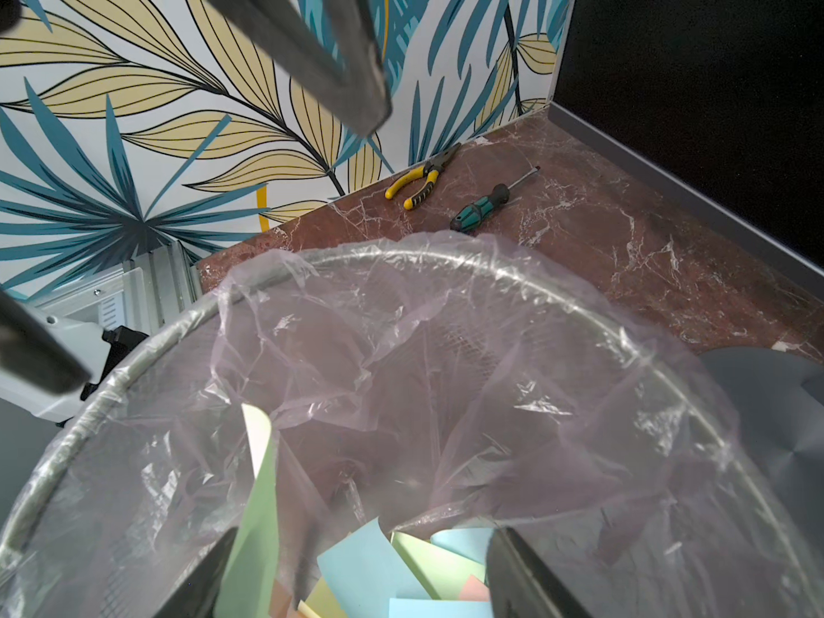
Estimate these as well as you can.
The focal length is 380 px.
Horizontally, the green note at (251, 552) is offset from the gripper to the left.
